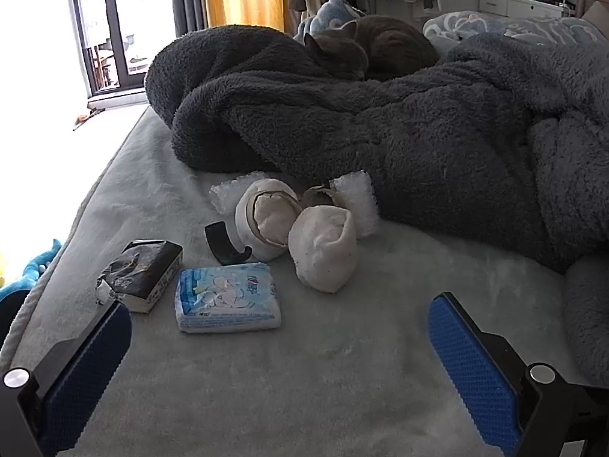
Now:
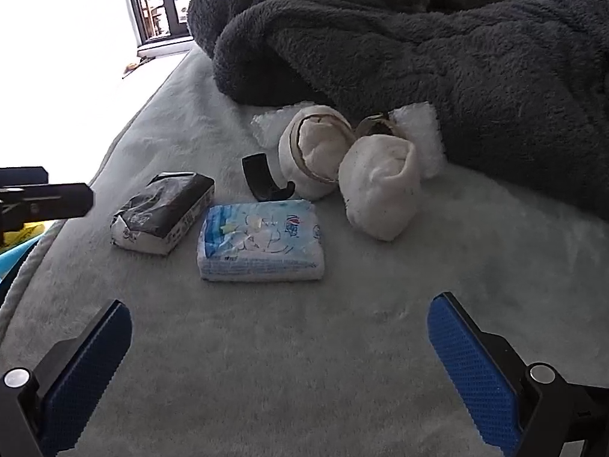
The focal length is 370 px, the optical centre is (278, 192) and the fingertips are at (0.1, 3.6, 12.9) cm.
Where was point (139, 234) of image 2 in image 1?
[124, 296]
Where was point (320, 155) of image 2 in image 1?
[272, 223]
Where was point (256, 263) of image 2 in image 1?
[226, 317]
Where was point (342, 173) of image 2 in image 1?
[291, 240]
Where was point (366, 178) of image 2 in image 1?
[311, 244]
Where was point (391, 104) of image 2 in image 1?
[332, 173]
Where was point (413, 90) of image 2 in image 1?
[351, 159]
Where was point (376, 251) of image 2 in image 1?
[323, 302]
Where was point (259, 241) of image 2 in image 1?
[227, 299]
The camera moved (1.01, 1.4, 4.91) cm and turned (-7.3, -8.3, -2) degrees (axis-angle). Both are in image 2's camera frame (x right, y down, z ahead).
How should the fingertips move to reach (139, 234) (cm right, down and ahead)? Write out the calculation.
Same point in image 1: (124, 296)
Lens distortion: too large to triangulate
Depth ≈ 22.7 cm
Right of the camera ≈ -9.1 cm
Down from the camera ≈ 2.8 cm
Offset = (right, down, depth) - fingertips = (-9.1, 2.8, 22.7) - (0.1, 3.6, 12.9) = (-9.2, -0.8, 9.8) cm
Between the fingers? no
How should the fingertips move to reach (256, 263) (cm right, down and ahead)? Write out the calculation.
Same point in image 1: (226, 317)
Lens distortion: too large to triangulate
Depth ≈ 20.7 cm
Right of the camera = (x - centre x) * depth / focal length = (256 - 278) * 20.7 / 370 = -1.2 cm
Down from the camera = (y - centre y) * depth / focal length = (263 - 192) * 20.7 / 370 = 4.0 cm
Offset = (right, down, depth) - fingertips = (-1.2, 4.0, 20.7) - (0.1, 3.6, 12.9) = (-1.3, 0.4, 7.8) cm
Between the fingers? no
